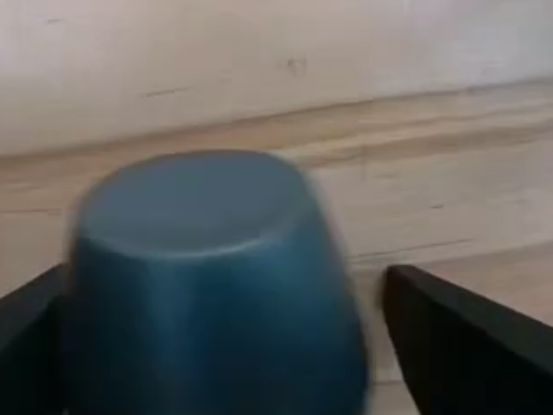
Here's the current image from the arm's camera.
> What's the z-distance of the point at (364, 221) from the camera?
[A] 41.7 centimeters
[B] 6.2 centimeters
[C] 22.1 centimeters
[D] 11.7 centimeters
D
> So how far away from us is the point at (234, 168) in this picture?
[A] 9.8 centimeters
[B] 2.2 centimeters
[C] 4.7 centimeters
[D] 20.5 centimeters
A
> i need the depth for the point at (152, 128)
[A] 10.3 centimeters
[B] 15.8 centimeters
A
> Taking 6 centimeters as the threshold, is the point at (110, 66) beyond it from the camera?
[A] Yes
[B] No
A
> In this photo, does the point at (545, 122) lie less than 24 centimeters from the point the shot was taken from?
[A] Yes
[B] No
A
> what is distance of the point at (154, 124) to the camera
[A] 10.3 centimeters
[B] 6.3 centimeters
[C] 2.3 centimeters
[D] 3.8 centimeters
A
